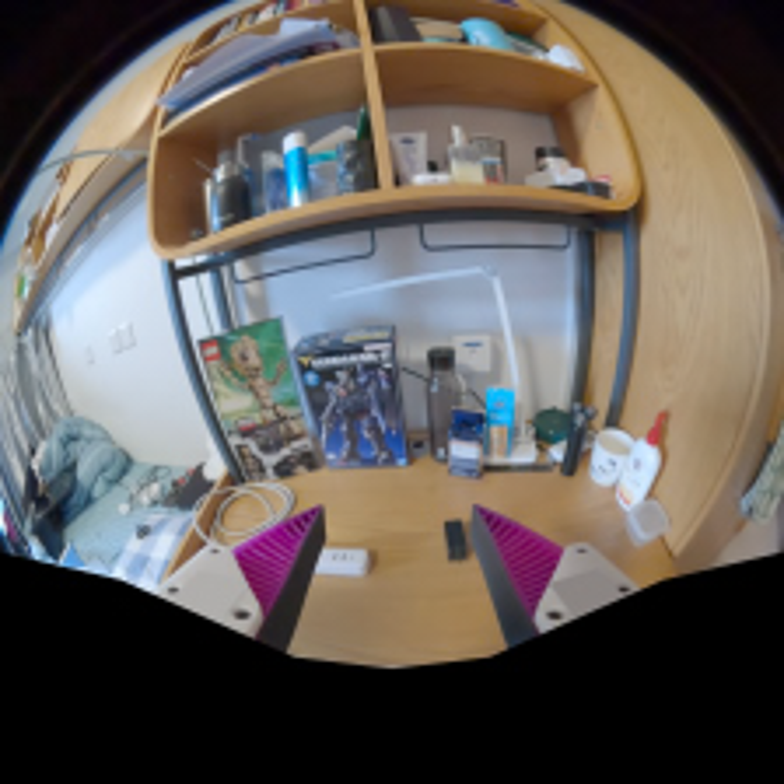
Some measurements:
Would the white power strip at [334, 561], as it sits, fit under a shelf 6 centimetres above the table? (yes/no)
yes

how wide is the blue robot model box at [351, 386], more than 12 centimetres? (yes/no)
yes

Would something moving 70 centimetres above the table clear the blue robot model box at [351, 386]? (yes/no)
yes

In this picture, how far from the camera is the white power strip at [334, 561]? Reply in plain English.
Somewhere near 43.9 centimetres.

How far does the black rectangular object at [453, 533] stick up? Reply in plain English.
Its top is 3.9 centimetres up.

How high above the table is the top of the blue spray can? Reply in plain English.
It reaches 66.5 centimetres.

